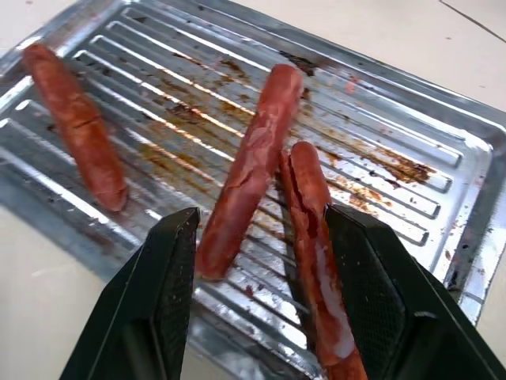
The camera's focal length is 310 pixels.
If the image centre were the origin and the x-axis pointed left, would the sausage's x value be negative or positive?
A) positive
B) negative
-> A
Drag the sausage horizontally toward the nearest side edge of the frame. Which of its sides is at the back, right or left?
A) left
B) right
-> B
